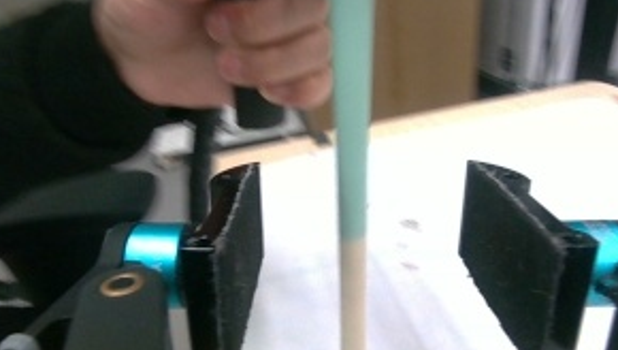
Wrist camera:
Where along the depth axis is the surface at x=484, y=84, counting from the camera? around 2.321 m
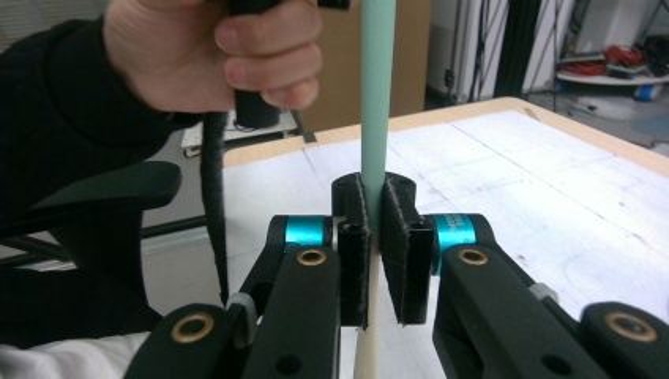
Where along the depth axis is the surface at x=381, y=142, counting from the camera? around 0.092 m
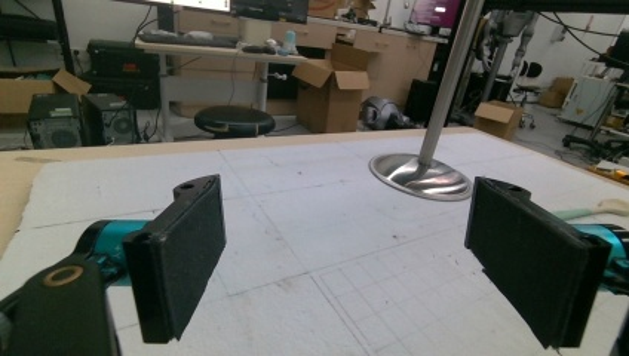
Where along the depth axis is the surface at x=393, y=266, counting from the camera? around 0.279 m
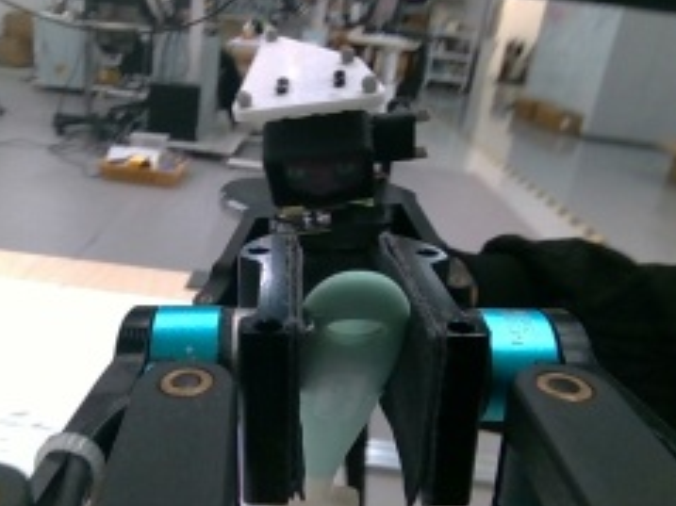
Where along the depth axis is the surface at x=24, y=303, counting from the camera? around 0.506 m
